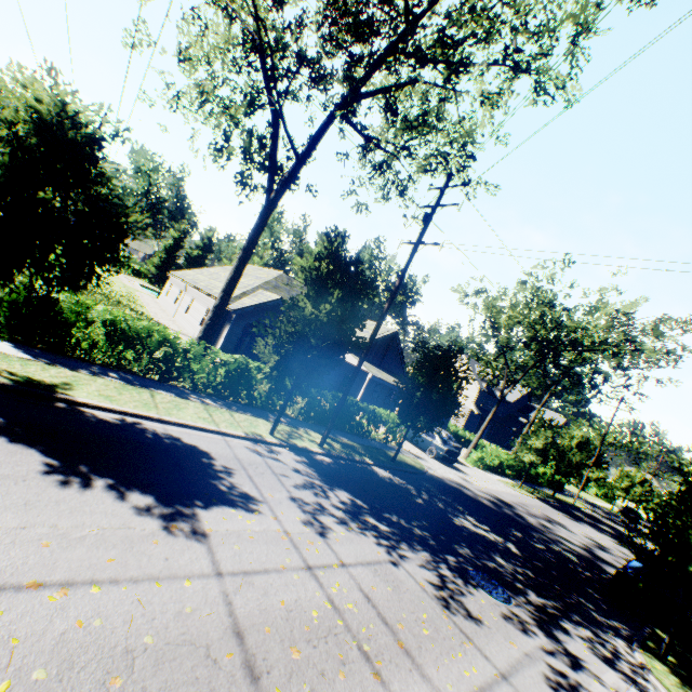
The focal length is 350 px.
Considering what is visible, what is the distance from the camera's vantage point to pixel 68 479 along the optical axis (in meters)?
5.70

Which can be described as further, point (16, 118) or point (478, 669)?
point (16, 118)

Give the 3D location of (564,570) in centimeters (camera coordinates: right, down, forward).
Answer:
(836, 856, 1320)

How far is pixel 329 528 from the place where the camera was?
26.5 feet

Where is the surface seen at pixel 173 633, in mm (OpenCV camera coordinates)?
(-2025, 3371, 4062)

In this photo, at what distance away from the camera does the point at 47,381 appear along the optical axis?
840 cm

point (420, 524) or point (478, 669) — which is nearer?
point (478, 669)

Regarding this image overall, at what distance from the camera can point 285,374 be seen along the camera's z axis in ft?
37.9

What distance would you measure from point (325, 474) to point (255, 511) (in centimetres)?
432

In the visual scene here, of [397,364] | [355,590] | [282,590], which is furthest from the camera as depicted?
[397,364]

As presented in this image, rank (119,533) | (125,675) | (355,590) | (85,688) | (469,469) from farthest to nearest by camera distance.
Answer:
(469,469) > (355,590) > (119,533) > (125,675) > (85,688)

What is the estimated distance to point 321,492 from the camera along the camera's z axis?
32.1ft

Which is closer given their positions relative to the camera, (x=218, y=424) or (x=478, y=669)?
(x=478, y=669)

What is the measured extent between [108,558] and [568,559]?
1746 cm

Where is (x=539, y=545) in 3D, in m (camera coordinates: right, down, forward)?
(8.26, 8.54, 14.80)

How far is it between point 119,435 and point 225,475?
8.23 ft

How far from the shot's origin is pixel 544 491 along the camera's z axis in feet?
110

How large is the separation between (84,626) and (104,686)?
686 millimetres

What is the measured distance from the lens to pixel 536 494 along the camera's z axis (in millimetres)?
28844

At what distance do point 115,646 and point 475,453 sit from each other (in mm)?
28222

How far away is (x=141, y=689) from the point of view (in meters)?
3.39

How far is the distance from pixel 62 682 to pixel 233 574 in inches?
93.8

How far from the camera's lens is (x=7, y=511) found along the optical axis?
4.59m
